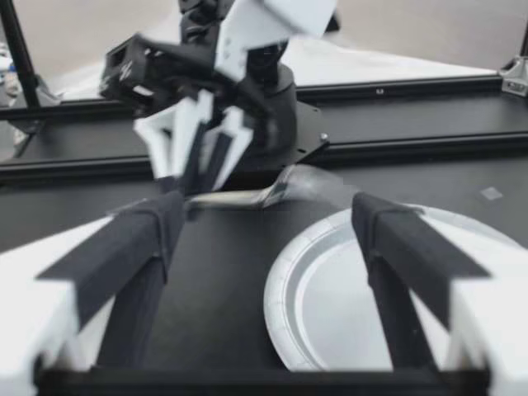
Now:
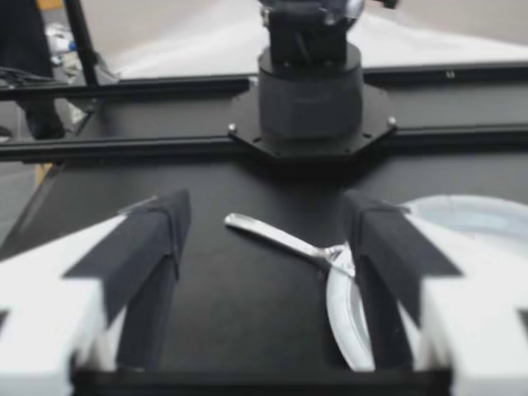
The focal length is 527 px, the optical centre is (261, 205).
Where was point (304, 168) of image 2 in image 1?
[243, 183]
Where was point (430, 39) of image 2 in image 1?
[361, 58]
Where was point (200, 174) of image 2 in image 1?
[143, 192]
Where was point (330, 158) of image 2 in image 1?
[267, 173]
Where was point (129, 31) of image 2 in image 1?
[71, 54]
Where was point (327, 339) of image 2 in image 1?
[264, 342]
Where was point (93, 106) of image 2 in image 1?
[35, 127]
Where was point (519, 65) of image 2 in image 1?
[440, 82]
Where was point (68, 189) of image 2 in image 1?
[11, 210]
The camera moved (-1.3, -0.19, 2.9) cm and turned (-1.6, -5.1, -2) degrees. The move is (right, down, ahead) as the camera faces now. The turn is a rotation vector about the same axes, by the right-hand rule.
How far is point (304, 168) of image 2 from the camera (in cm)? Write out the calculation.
Match in image 1: (243, 183)
Lens distortion: small
Without the rotation = (243, 183) rotated by (1.6, 5.1, 2) degrees = (291, 168)
Disparity in x = 291 − 304 = -13 px
Pixels from centre = 291 − 261 = 30 px
Depth = (focal length × move right − pixels from centre × move ahead) / disparity = (527 × (-1.3) − 30 × 2.9) / (-13) = (-685.1 − 87) / (-13) = -772.1 / (-13) = 59.4 cm
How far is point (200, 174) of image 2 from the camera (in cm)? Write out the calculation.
Match in image 1: (143, 192)
Lens distortion: small
Without the rotation = (143, 192) rotated by (1.6, 5.1, 2) degrees = (192, 174)
Disparity in x = 192 − 200 = -8 px, too small to triangulate
Depth ≈ 60.0 cm
